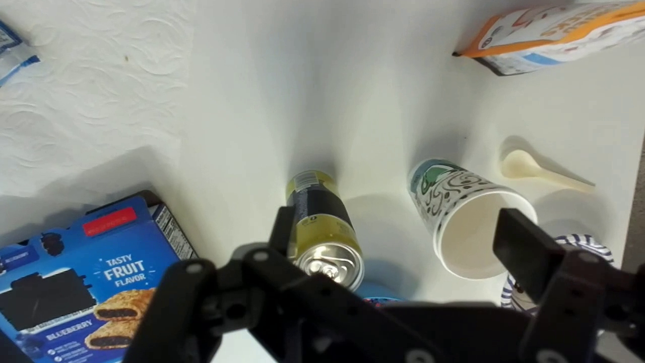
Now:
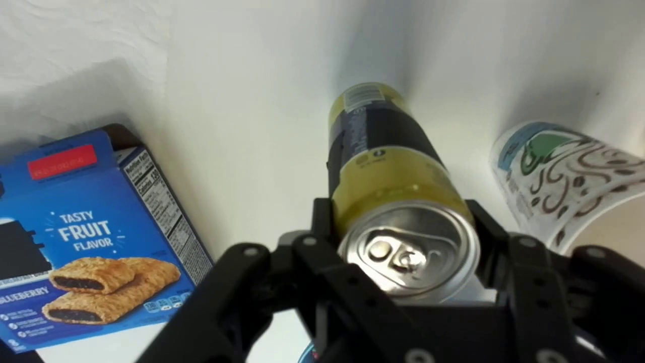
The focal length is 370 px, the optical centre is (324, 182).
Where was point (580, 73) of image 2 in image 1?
[452, 126]
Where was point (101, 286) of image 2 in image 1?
[134, 313]
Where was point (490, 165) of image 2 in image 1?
[407, 189]
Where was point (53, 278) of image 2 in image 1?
[97, 311]
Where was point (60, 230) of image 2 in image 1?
[105, 272]
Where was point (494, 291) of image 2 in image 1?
[428, 281]
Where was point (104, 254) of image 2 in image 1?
[138, 286]
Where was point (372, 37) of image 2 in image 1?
[318, 116]
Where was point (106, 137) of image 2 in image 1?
[142, 199]
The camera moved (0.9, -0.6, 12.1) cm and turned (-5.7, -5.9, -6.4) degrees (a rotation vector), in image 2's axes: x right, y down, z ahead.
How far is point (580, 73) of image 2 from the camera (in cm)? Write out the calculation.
Match in image 1: (452, 126)
Lens distortion: small
Without the rotation = (452, 126) rotated by (5.7, 5.9, 6.4) degrees = (507, 102)
Disparity in x = 507 − 580 = -73 px
Pixels from centre = 507 − 324 = 183 px
Depth = (focal length × move right − pixels from centre × move ahead) / disparity = (370 × 0.9 − 183 × 12.1) / (-73) = (333 − 2214.3) / (-73) = -1881.3 / (-73) = 25.8 cm
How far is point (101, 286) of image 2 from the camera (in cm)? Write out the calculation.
Match in image 1: (134, 313)
Lens distortion: small
Without the rotation = (134, 313) rotated by (5.7, 5.9, 6.4) degrees = (174, 250)
Disparity in x = 174 − 101 = 73 px
Pixels from centre = 174 − 324 = -150 px
Depth = (focal length × move right − pixels from centre × move ahead) / disparity = (370 × 0.9 − (-150) × 12.1) / 73 = (333 − (-1815)) / 73 = 2148 / 73 = 29.4 cm
